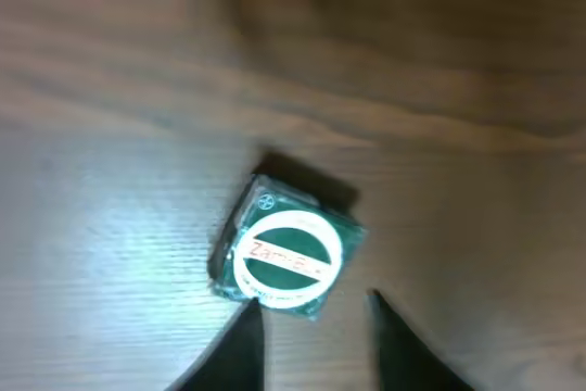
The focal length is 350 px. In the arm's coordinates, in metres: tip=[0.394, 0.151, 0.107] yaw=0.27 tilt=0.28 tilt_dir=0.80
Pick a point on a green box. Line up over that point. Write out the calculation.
Green box: at (290, 242)
Spot straight below the gripper: (267, 219)
Gap right in the image ≈ 0.011 m
Gap up in the image ≈ -0.012 m
Image right, in the arm's axes = (cos(yaw), sin(yaw)) = (cos(0.27), sin(0.27)) = (0.964, 0.267)
Image up, in the arm's axes = (-sin(yaw), cos(yaw)) = (-0.267, 0.964)
Move = gap right × image right + gap up × image up = 0.011 × (0.964, 0.267) + (-0.012) × (-0.267, 0.964) = (0.014, -0.009) m
Goal = tip + move = (0.394, 0.151) + (0.014, -0.009) = (0.408, 0.142) m
Distance to move = √(0.014² + (-0.009)²) = 0.017 m
Lined up before the move (within 0.02 m)? 0.017 < 0.02, so yes
